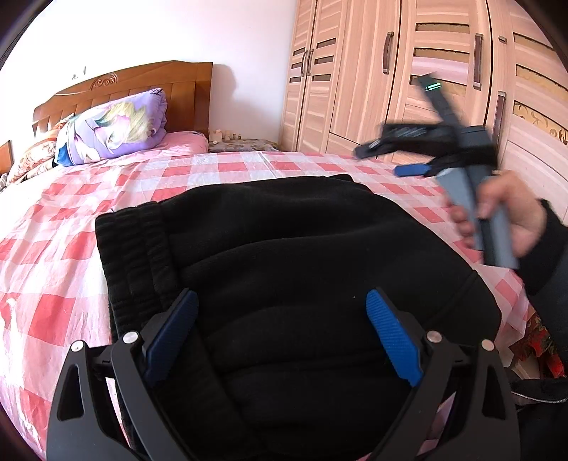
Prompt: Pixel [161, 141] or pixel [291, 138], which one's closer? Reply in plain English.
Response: Pretty sure it's pixel [161, 141].

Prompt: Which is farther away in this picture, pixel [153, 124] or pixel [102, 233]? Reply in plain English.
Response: Pixel [153, 124], I'd say.

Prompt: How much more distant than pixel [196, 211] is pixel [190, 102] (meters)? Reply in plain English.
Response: Just about 1.106 m.

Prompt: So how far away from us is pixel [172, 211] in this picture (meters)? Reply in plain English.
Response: About 0.136 m.

